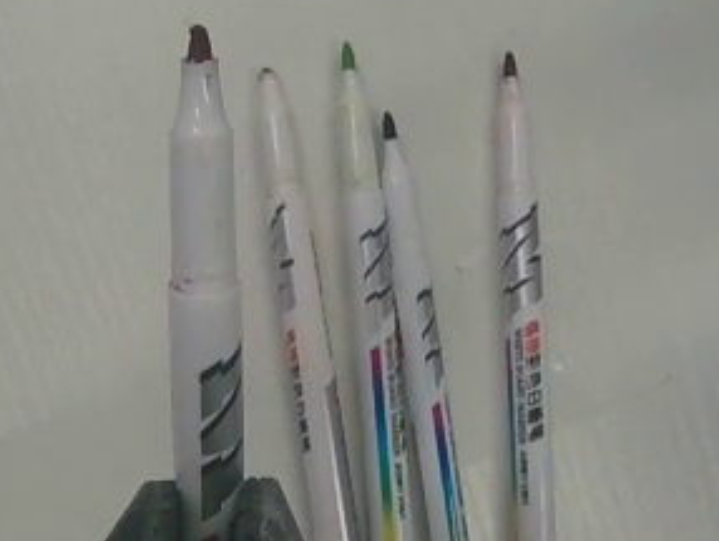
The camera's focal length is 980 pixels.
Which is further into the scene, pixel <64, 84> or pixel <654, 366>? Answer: pixel <654, 366>
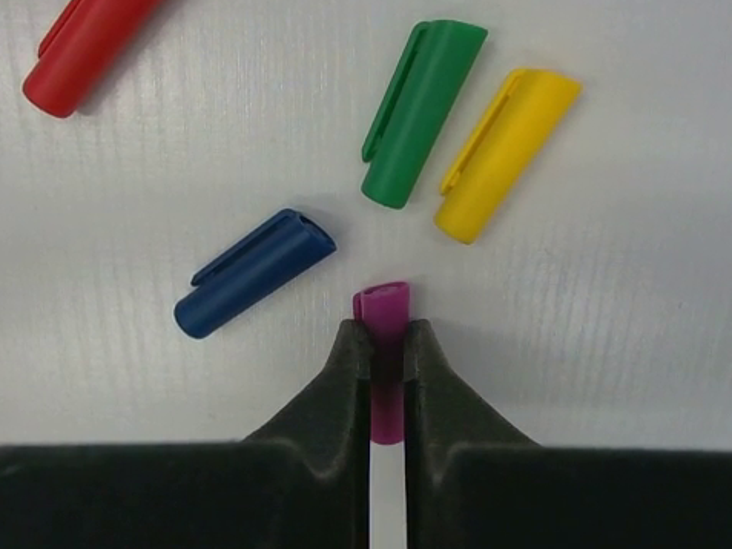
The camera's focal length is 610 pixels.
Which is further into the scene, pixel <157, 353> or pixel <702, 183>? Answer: pixel <157, 353>
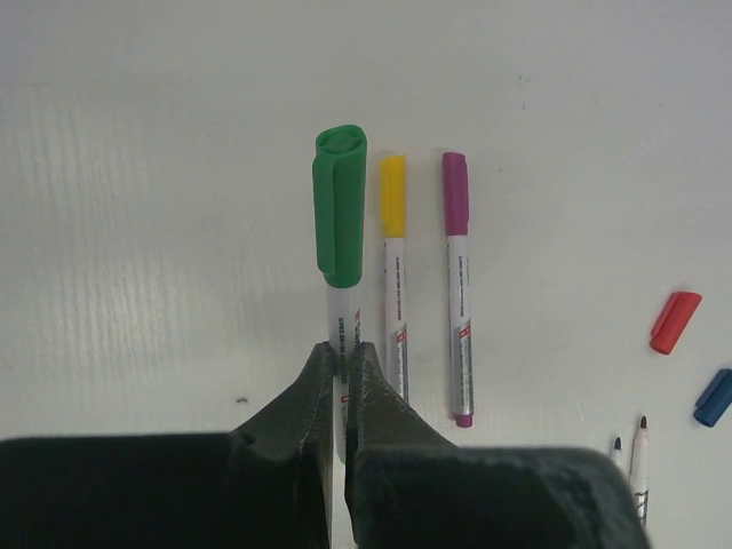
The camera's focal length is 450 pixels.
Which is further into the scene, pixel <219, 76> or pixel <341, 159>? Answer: pixel <219, 76>
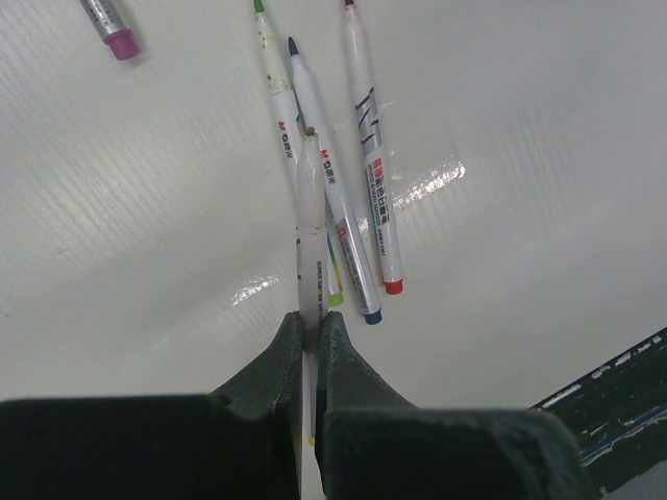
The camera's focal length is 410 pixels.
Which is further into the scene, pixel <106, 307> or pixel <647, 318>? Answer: pixel <647, 318>
